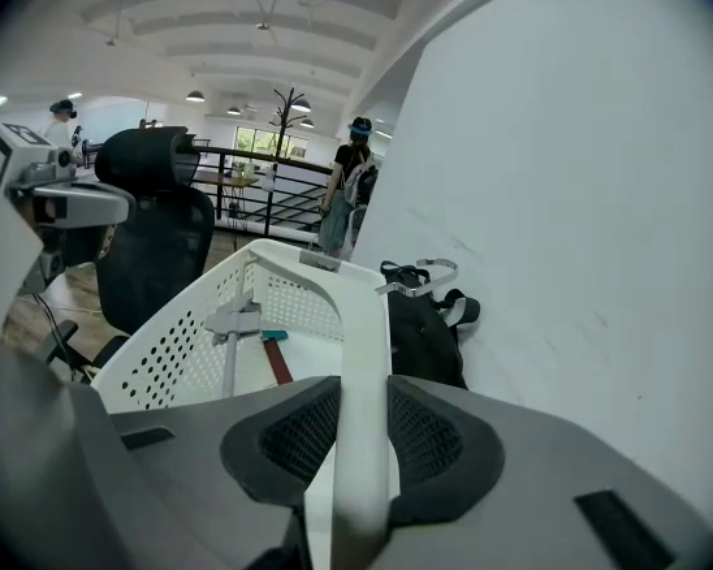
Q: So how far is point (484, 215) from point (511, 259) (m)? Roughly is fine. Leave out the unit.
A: 0.15
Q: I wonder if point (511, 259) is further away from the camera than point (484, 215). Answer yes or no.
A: no
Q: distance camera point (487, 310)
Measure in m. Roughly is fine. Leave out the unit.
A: 0.40
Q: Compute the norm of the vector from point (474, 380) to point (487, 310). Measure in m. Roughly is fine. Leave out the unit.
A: 0.17
